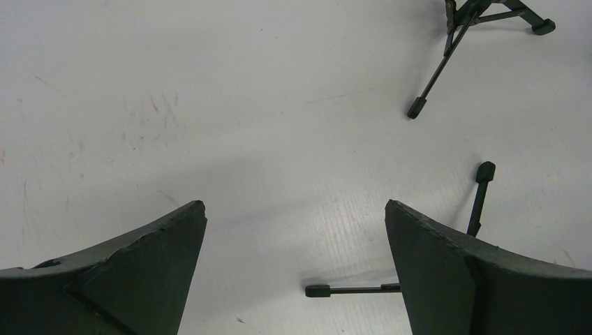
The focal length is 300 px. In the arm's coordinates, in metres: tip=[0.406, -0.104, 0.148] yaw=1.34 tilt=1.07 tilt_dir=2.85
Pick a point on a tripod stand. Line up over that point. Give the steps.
Tripod stand: pixel (463, 17)
Spot straight below the gripper: (283, 217)
Error right in the image ≈ 0.166 m
Error up in the image ≈ 0.188 m
Image right, in the arm's axes = (cos(yaw), sin(yaw)) = (cos(1.34), sin(1.34)) = (0.229, 0.973)
Image up, in the arm's axes = (-sin(yaw), cos(yaw)) = (-0.973, 0.229)
Move = error right * image right + error up * image up = 0.166 * (0.229, 0.973) + 0.188 * (-0.973, 0.229) = (-0.145, 0.205) m
Target = tip + move = (0.406, -0.104) + (-0.145, 0.205) = (0.261, 0.101) m
Length of the move = sqrt((-0.145)^2 + 0.205^2) = 0.251 m
Lined up to begin with (within 0.02 m)? 0.251 >= 0.02, so no
